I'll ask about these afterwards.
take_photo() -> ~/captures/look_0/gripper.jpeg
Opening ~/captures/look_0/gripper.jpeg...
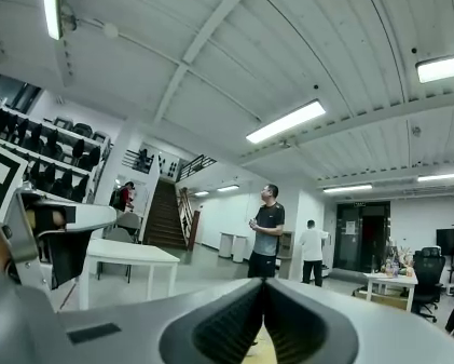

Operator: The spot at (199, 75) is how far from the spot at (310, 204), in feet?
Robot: 12.4
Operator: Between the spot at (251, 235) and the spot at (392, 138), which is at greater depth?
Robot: spot at (251, 235)
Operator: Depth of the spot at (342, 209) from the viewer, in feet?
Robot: 14.9
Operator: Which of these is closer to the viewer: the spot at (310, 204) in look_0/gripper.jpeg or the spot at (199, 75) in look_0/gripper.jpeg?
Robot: spot at (199, 75) in look_0/gripper.jpeg
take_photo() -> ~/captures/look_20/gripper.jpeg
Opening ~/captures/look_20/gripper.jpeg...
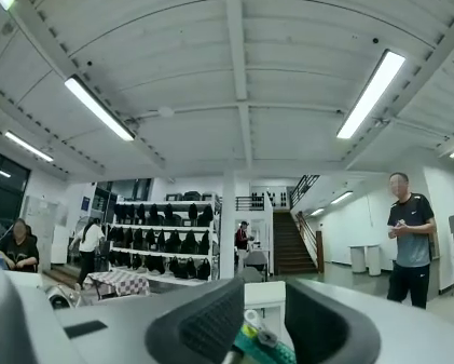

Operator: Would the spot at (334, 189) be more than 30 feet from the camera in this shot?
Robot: no
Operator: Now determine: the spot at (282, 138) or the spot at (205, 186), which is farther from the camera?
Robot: spot at (205, 186)
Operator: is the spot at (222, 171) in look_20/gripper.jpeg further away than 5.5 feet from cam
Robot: yes
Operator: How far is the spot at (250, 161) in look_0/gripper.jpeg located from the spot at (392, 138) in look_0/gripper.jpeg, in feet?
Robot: 9.3
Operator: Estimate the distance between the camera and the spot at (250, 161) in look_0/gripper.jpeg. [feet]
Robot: 12.0
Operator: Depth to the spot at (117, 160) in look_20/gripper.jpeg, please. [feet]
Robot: 12.1
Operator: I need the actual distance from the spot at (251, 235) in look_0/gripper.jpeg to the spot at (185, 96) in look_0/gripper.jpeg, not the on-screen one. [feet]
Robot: 12.4
